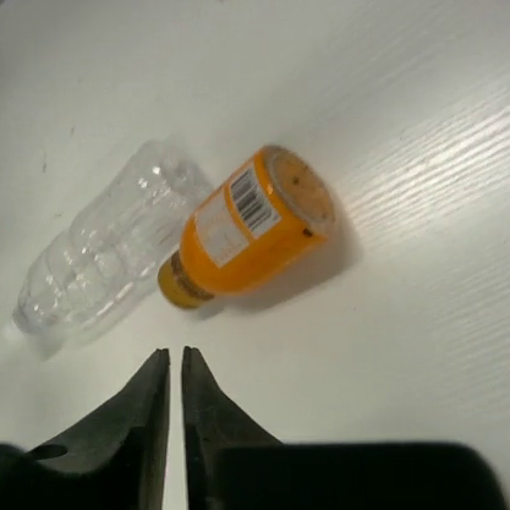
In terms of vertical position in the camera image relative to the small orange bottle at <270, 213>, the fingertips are further down.
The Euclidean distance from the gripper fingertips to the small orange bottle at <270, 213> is 5.0 in.
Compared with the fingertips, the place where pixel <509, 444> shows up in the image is lower.
